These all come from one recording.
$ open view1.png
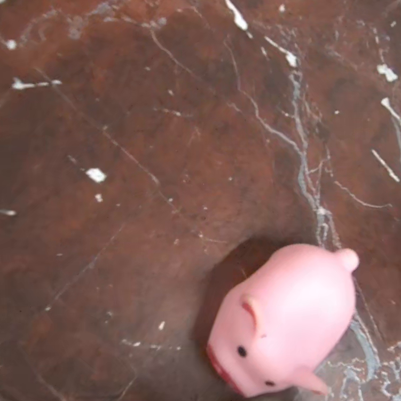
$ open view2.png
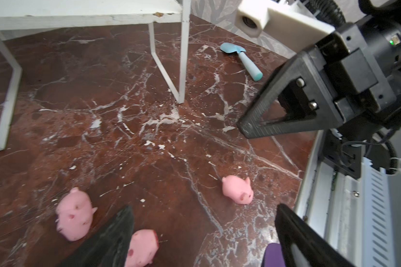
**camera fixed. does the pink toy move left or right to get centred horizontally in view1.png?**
Left

